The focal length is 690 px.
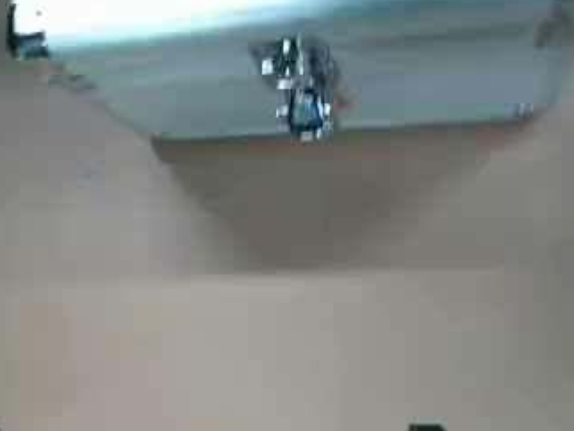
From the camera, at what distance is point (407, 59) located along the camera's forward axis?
30.4 centimetres

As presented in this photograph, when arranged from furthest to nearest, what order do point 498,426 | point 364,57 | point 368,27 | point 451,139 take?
point 451,139 > point 498,426 > point 364,57 > point 368,27

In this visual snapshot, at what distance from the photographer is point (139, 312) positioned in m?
0.427

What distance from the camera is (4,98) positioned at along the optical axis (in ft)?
1.555

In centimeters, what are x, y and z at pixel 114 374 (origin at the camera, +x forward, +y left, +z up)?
(42.4, 10.6, -9.8)

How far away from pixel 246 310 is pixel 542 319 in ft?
0.538

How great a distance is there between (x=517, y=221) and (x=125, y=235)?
0.772 ft

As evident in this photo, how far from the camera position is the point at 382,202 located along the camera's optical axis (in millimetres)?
405

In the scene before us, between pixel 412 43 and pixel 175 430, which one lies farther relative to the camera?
pixel 175 430

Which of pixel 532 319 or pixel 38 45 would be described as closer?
pixel 38 45

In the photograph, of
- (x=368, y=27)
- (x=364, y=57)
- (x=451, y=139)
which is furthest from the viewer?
(x=451, y=139)

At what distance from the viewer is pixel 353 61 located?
30.5 cm

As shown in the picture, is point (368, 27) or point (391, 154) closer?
point (368, 27)

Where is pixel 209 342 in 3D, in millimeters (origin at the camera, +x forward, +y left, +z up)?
(414, 47, -76)

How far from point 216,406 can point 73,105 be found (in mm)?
220

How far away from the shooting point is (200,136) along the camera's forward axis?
42.6cm

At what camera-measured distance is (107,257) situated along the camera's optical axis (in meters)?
0.438

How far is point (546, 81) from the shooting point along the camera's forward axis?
33.6cm

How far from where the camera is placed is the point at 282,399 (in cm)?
39.9

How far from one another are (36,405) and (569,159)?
35.1 centimetres

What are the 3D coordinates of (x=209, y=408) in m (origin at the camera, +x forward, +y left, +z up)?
(0.408, 0.046, -0.113)

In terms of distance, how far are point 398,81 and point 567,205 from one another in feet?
0.412

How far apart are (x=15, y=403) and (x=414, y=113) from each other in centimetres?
30.6
